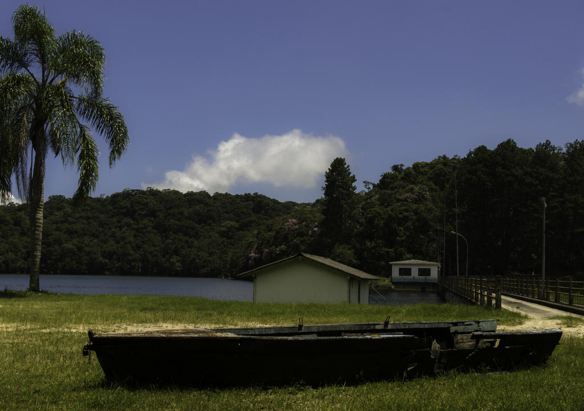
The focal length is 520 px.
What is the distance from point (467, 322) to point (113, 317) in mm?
11505

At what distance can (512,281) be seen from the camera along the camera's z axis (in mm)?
38125

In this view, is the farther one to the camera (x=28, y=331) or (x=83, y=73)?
(x=83, y=73)

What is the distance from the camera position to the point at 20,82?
73.9ft

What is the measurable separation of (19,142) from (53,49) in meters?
4.62

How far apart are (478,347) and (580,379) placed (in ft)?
4.69

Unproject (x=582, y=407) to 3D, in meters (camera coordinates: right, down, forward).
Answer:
(3.33, 2.32, 5.99)

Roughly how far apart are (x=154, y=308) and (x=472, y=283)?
67.6 ft

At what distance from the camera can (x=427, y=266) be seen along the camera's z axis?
76.2 meters

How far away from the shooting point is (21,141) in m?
23.0

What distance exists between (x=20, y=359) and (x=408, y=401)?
6.56m

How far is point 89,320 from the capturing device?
15.6 meters

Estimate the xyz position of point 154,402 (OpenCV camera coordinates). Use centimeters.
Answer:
(-161, 231, 613)

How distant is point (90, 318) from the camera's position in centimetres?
1617

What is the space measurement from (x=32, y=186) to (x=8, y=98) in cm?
426

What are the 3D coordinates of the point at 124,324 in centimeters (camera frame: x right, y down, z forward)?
(-483, 343, 1505)

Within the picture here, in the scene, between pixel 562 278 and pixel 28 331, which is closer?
pixel 28 331

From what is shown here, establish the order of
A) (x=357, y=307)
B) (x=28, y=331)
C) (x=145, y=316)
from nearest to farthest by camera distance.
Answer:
(x=28, y=331) < (x=145, y=316) < (x=357, y=307)

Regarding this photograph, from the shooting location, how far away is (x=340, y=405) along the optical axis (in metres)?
6.23

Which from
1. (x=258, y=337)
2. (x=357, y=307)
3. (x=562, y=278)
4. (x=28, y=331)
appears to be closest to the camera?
(x=258, y=337)

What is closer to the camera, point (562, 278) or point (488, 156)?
point (562, 278)

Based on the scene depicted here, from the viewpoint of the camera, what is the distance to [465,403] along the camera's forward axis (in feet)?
20.5

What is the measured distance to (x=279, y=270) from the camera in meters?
33.0
